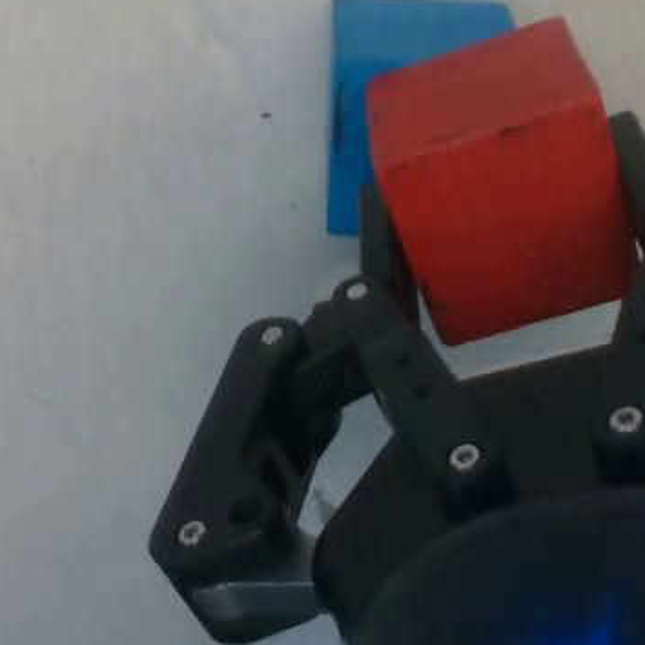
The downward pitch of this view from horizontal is 55 degrees.
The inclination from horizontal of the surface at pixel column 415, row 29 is 89 degrees.
